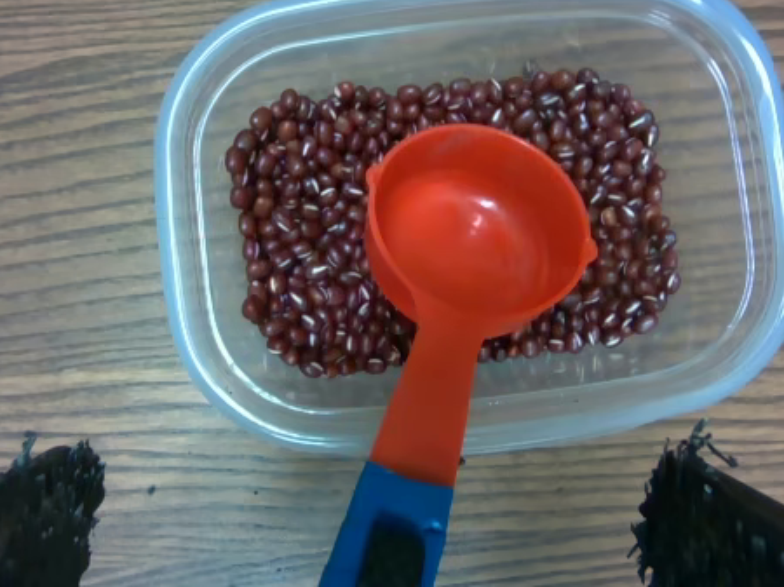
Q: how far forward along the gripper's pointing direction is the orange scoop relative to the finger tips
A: 3.5 inches
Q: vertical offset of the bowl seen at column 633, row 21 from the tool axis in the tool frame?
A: up by 2.7 inches
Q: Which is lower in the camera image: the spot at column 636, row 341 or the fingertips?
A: the fingertips
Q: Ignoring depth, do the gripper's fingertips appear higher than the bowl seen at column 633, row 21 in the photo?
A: no
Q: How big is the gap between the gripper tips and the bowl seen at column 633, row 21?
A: 5.3 inches
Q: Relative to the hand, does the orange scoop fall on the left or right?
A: right
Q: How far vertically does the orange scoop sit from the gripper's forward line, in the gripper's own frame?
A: up by 0.2 inches
